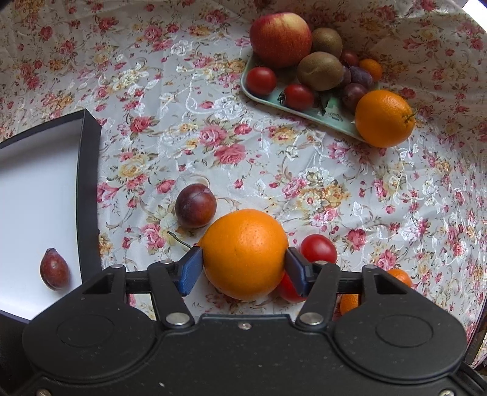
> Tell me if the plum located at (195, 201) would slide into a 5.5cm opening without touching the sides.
yes
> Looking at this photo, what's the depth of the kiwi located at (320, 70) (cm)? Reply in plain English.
The range from the camera to the kiwi located at (320, 70) is 19.8cm.
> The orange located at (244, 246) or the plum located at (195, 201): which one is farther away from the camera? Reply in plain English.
Between the orange located at (244, 246) and the plum located at (195, 201), the greater distance from the camera belongs to the plum.
